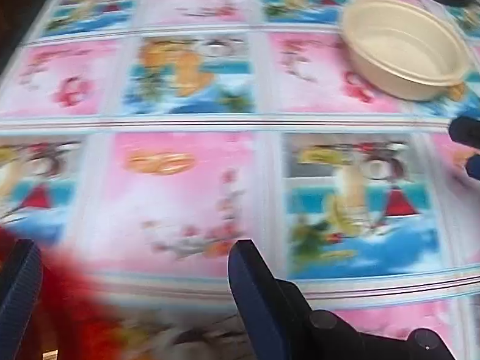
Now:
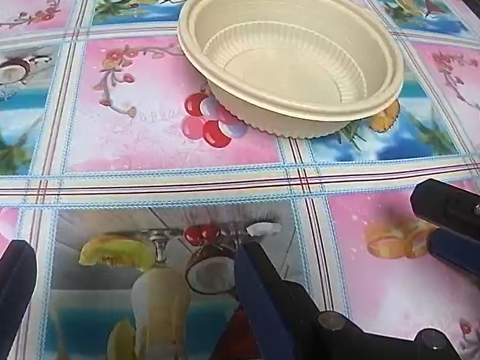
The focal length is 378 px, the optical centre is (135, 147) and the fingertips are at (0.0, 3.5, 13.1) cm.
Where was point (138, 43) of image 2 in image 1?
[301, 37]
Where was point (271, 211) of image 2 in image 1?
[401, 138]
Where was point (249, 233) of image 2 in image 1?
[390, 149]
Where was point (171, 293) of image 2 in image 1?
[356, 179]
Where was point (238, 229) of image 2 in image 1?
[384, 146]
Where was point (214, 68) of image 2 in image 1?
[369, 51]
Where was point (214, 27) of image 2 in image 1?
[358, 29]
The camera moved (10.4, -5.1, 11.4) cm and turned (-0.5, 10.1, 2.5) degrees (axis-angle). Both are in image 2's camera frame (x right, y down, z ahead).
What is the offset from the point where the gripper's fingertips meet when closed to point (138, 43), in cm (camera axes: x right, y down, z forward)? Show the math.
In image 1: (301, 37)
Lens distortion: too large to triangulate
Depth ≈ 27.2 cm
Right of the camera ≈ 0.3 cm
Down from the camera ≈ -7.7 cm
Offset = (right, down, depth) - fingertips = (0.3, -7.7, 27.2) - (0.0, 3.5, 13.1) = (0.3, -11.2, 14.1) cm
If I closed now, would that point be between the fingertips? no
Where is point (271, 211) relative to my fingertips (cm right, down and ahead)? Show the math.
In image 1: (401, 138)
Lens distortion: too large to triangulate
Depth ≈ 17.9 cm
Right of the camera ≈ 6.8 cm
Down from the camera ≈ 3.2 cm
Offset = (right, down, depth) - fingertips = (6.8, 3.2, 17.9) - (0.0, 3.5, 13.1) = (6.8, -0.3, 4.8) cm
If I closed now, would that point be between the fingertips? no
